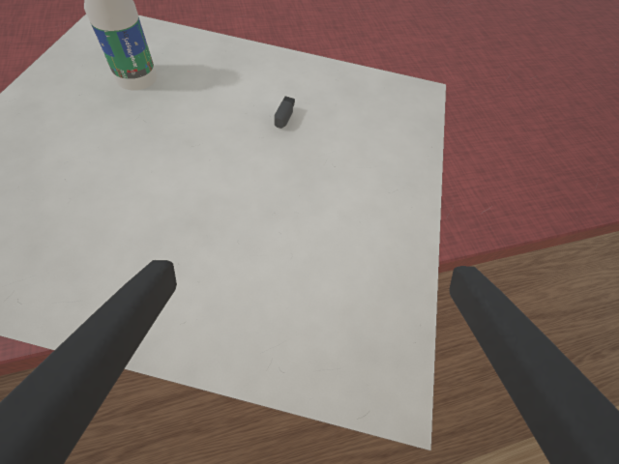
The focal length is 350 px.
Q1. Can you tell how far the bottle at (122, 42) is from the camera?
A1. The depth is 359 millimetres.

Q2. Which is farther away in this picture, the plug at (283, 112) or the surface at (361, 290)?
A2. The plug at (283, 112) is further away.

Q3. Measured from the camera, is the surface at (268, 398) farther than the surface at (357, 155)?
A3. no

Q4. Along the viewing direction, how far away is the surface at (447, 396)?
A4. About 1118 millimetres.

Q5. Where along the depth axis is the surface at (362, 259), counting from the camera?
A5. That's 321 millimetres.

Q6. Looking at this photo, what's the depth of the surface at (230, 109)?
A6. Maybe 405 millimetres.

Q7. Roughly how far is the bottle at (122, 42) from the plug at (283, 112) in the actual scene?
A7. The distance is about 176 millimetres.

